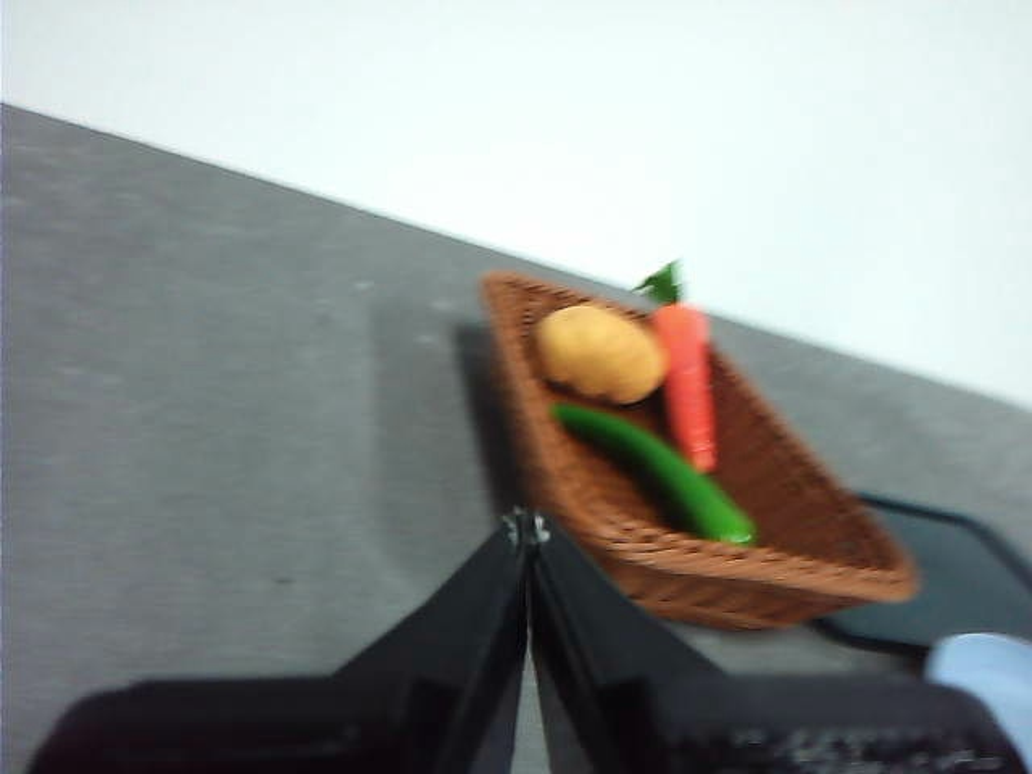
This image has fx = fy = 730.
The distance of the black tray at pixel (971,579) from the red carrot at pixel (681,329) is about 26.5 centimeters.
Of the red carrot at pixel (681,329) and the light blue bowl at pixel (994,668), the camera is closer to the light blue bowl.
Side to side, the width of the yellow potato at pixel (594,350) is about 5.8 centimeters.
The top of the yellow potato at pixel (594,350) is 6.6 centimeters above the table.
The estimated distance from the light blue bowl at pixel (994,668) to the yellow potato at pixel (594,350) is 28.7 centimeters.
